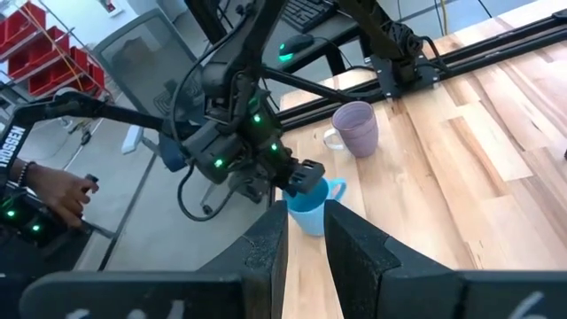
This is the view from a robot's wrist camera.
What's the range from the camera to the surface at (278,267)? Give it in centimeters.
Approximately 7.8 centimeters.
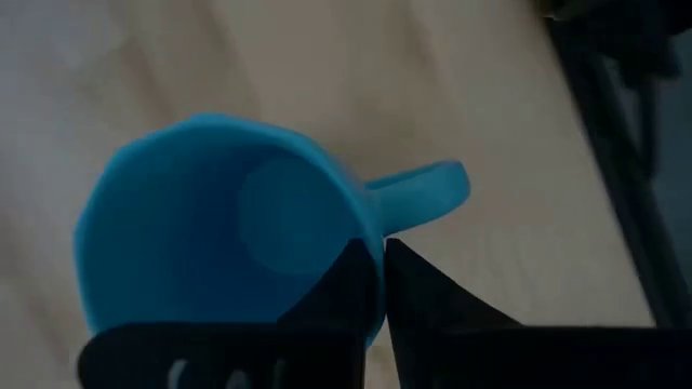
What's the range from the camera to the surface at (344,281)? Give it in centimeters.
Approximately 7.6 centimeters.
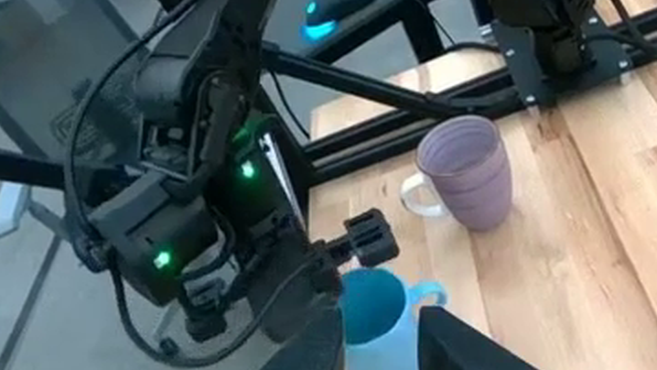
What's the range from the camera to the surface at (185,39)? Give it in centimeters.
Approximately 39.8 centimeters.
